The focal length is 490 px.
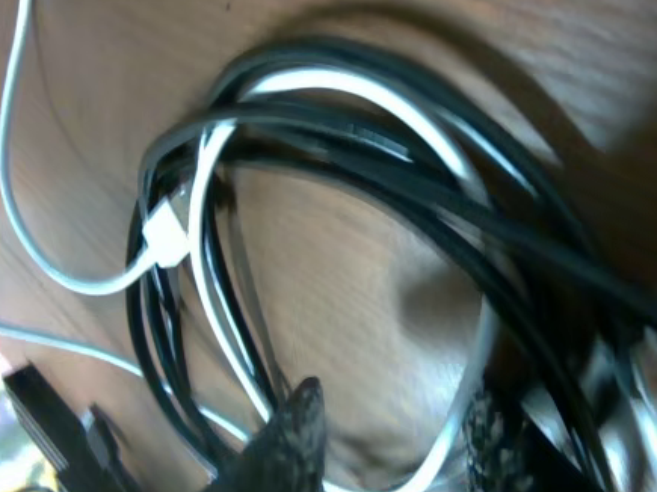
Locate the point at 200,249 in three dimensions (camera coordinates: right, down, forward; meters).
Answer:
(-0.033, 0.001, 0.131)

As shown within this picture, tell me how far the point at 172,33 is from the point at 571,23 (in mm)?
92

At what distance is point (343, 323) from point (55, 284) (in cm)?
21.7

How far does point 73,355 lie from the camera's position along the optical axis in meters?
0.312

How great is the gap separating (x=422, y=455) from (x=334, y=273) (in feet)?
0.158

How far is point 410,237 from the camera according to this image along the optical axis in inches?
3.56

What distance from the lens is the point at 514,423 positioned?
0.071 m

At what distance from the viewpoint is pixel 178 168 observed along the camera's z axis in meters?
0.130

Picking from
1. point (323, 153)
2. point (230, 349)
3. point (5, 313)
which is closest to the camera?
point (323, 153)

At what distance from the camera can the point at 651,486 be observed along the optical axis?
7.4 centimetres

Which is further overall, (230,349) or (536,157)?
(230,349)

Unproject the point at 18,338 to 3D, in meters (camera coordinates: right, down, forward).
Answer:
(-0.243, 0.074, 0.415)

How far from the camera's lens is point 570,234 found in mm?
67

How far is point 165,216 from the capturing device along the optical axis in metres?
0.136

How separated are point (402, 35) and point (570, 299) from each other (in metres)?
0.049

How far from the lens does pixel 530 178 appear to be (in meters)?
0.068

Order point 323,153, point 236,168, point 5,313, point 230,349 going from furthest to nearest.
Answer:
point 5,313 > point 230,349 > point 236,168 > point 323,153

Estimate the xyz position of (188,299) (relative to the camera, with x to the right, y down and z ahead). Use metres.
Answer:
(-0.046, 0.018, 0.168)

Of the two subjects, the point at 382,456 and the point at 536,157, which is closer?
the point at 536,157

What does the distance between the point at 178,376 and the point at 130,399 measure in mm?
103

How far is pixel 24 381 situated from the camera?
41.1 centimetres

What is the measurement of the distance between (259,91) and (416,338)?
0.060 meters

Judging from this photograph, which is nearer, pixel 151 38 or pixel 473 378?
pixel 473 378
